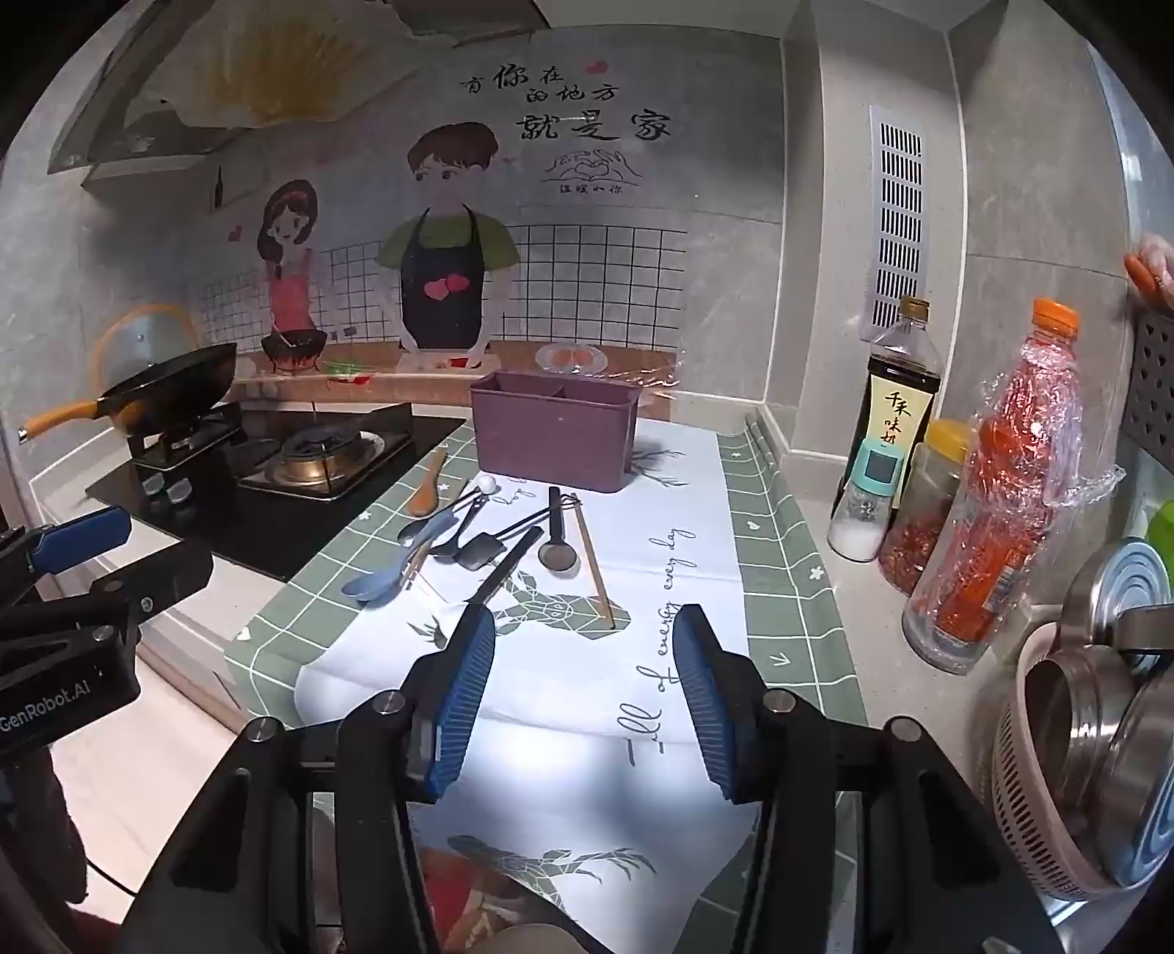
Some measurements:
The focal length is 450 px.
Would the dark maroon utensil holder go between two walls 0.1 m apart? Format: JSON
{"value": false}

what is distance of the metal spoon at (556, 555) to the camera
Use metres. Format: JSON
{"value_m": 0.398}

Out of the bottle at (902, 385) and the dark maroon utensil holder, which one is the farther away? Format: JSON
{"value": "dark maroon utensil holder"}

